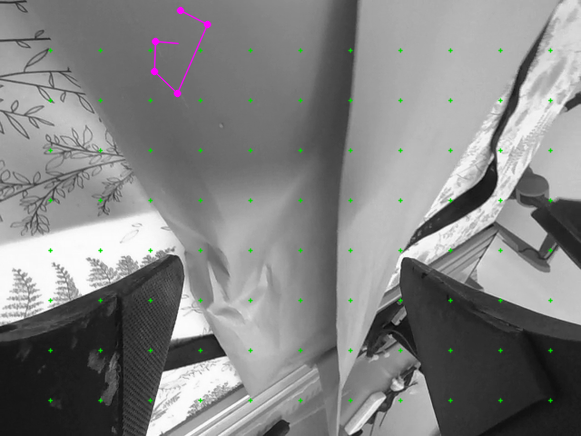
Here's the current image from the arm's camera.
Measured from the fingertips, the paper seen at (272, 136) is 5.4 cm away.
